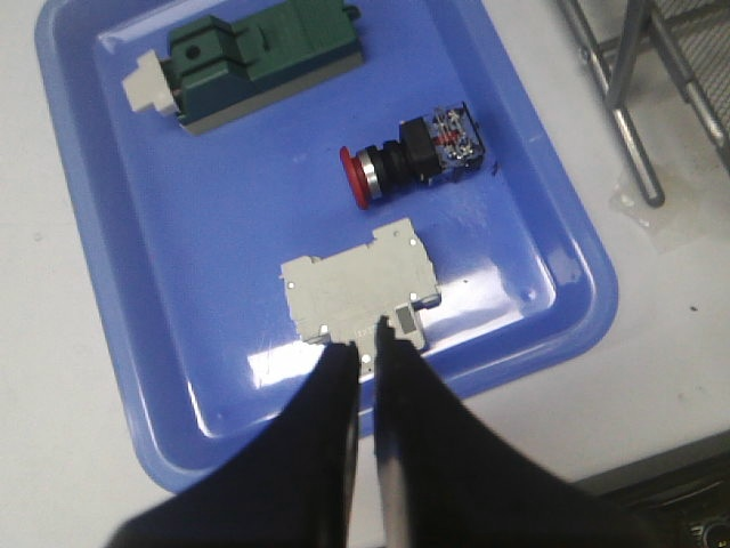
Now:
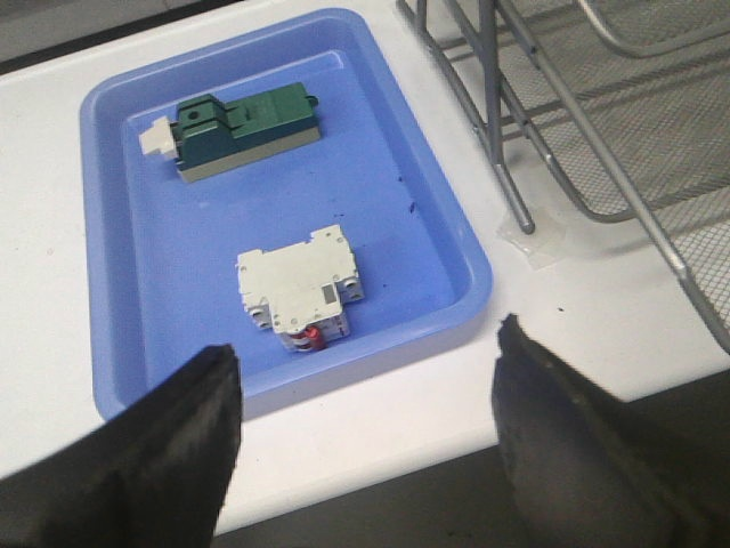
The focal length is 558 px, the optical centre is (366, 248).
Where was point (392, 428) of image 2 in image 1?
hidden
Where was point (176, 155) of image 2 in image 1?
[176, 109]
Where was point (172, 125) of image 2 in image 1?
[164, 63]
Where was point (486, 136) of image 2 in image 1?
[600, 64]
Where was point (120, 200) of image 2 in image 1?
[112, 167]
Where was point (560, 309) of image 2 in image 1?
[693, 309]
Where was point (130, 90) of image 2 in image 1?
[95, 0]
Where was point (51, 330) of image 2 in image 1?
[64, 341]
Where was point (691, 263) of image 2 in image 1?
out of view
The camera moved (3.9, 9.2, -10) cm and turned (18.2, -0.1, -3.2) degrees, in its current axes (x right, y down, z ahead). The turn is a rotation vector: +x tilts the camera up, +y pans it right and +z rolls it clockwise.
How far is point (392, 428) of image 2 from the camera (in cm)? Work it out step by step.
In image 1: hidden, so can't triangulate
Depth ≈ 34.0 cm
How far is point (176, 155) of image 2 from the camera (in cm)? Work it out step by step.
In image 1: (176, 109)
Lens distortion: small
Without the rotation = (176, 109) rotated by (-18.2, 0.1, 3.2) degrees = (186, 279)
Shift in y = 279 − 155 = 124 px
Pixels from centre = 279 − 248 = 31 px
Depth = (focal length × move down − pixels from centre × move ahead) ÷ shift = (558 × 9.2 − 31 × (-10)) ÷ 124 = (5133.6 − (-310)) ÷ 124 = 5443.6 ÷ 124 = 43.9 cm
